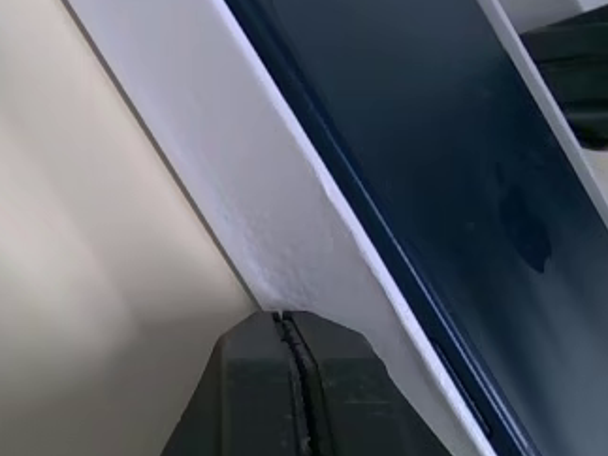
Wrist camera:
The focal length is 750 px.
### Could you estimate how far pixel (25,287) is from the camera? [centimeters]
~8.1 cm

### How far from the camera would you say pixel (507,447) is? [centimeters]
~9.8 cm

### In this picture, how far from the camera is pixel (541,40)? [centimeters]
~18.7 cm

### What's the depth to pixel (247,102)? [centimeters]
~9.2 cm

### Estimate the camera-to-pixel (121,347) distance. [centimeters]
~8.7 cm

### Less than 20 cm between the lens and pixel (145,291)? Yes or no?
yes

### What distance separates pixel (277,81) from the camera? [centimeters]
~9.4 cm

